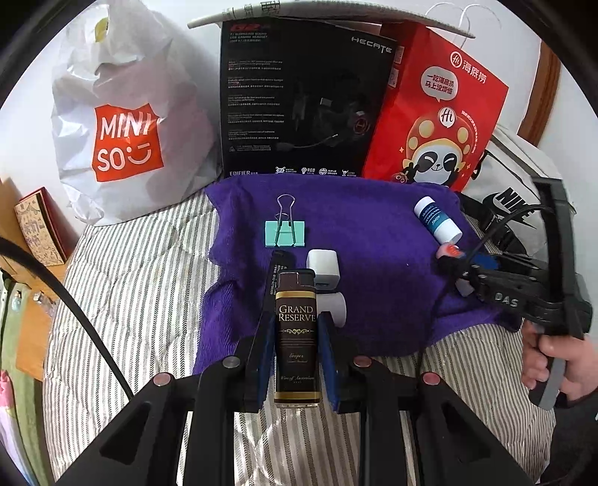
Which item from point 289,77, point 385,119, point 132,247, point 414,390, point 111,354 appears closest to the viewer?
point 414,390

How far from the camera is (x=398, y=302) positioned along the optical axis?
21.5cm

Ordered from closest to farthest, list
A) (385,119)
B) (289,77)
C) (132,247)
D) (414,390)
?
(414,390)
(289,77)
(132,247)
(385,119)

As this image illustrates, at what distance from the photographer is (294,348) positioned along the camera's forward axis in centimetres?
10.9

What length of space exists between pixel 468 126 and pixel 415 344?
34.3 centimetres

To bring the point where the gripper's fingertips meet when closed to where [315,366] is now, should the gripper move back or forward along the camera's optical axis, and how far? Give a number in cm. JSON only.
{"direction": "back", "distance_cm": 2.5}

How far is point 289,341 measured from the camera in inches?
4.37

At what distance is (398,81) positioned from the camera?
0.20 meters

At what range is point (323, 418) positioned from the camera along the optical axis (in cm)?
14.8

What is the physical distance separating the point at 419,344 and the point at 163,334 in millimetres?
240

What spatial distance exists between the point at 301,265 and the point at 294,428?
15.2 cm

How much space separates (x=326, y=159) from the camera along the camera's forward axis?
0.30 metres

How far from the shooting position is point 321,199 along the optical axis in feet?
0.93

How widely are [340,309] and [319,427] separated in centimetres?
9.8

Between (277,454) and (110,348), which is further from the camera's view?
(110,348)

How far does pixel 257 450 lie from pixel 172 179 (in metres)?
0.29

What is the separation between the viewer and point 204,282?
213 millimetres

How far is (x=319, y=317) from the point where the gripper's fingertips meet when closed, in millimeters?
21

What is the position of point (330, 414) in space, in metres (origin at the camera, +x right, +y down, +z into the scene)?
(0.028, 0.123, 0.151)

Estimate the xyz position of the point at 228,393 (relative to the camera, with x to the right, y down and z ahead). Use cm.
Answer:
(-2.2, 4.5, 6.5)

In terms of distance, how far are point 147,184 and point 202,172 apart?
85 millimetres

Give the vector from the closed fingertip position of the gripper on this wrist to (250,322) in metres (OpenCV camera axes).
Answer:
(-0.034, 0.014, 0.040)

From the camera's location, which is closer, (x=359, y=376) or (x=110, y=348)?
(x=359, y=376)

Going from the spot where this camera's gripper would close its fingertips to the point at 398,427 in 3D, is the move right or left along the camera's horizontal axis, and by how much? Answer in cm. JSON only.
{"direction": "right", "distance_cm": 2.9}

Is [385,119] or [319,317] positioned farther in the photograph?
[385,119]

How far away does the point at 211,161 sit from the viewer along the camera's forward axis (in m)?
0.28

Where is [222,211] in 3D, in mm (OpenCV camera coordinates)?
(-76, -51, 229)
